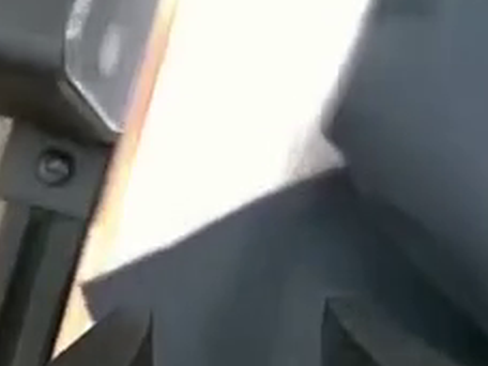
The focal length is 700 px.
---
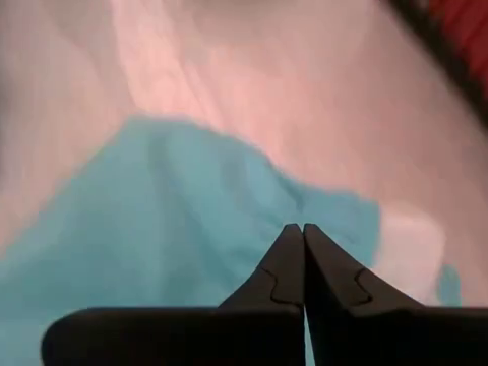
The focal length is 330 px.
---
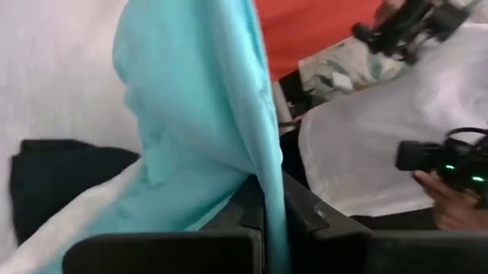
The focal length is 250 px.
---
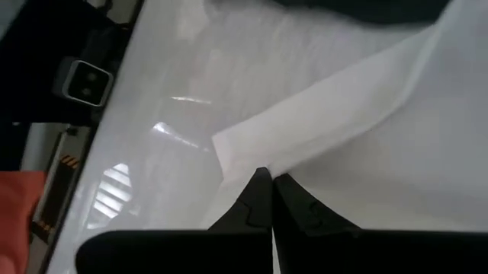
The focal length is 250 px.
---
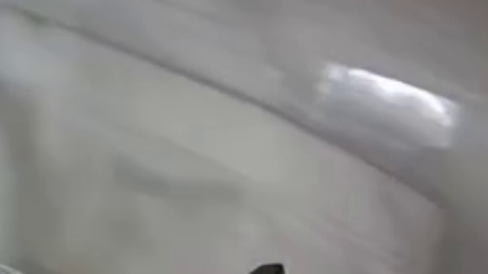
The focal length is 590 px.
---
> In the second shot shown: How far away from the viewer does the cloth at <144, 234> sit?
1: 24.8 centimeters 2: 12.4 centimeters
1: 24.8 centimeters
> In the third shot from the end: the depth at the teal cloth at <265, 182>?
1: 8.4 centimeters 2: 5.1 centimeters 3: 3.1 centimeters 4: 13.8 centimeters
1: 8.4 centimeters
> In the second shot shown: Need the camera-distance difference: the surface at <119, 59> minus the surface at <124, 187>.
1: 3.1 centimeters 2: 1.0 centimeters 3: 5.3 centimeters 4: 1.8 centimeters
3: 5.3 centimeters
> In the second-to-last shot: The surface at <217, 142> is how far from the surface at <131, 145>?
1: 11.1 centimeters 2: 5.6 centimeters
1: 11.1 centimeters
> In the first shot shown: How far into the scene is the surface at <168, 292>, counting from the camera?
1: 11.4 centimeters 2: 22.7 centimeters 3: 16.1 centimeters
3: 16.1 centimeters
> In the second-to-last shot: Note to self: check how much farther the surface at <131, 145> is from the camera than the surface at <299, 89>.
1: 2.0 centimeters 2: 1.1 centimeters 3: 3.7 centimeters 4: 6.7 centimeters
4: 6.7 centimeters
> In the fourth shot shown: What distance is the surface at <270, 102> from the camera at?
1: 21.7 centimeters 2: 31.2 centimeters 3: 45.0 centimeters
1: 21.7 centimeters
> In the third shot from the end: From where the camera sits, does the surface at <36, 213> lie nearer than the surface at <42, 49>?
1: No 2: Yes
2: Yes
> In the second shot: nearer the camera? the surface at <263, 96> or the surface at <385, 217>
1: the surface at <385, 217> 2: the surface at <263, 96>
1: the surface at <385, 217>
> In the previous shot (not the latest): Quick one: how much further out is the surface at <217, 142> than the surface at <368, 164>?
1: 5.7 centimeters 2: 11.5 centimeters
1: 5.7 centimeters
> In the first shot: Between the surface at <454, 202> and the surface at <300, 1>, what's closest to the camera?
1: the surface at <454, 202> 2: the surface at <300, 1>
1: the surface at <454, 202>
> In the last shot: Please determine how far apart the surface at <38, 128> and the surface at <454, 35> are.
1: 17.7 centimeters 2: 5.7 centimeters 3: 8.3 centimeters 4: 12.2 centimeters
4: 12.2 centimeters
